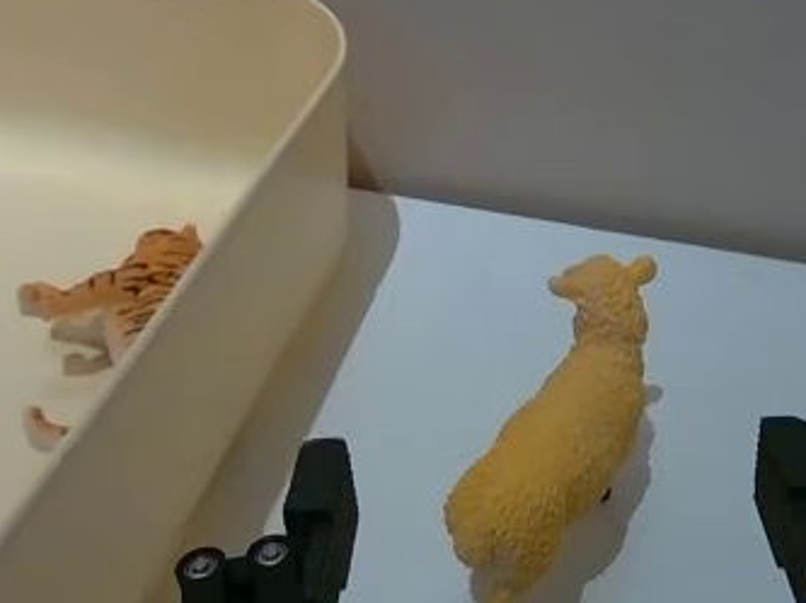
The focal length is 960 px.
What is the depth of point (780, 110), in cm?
30.1
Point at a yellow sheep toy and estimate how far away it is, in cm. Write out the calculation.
Pixel: (572, 403)
Edge pixels: (502, 427), (613, 480)
Size in pixels = √((613 - 502)² + (480 - 427)²) = 123 px
Physical size ≈ 2.8 cm
Depth = focal length × physical size / size in pixels = 960 × 2.8 / 123 = 21.9 cm
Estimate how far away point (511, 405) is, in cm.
28.1
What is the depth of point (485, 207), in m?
0.356
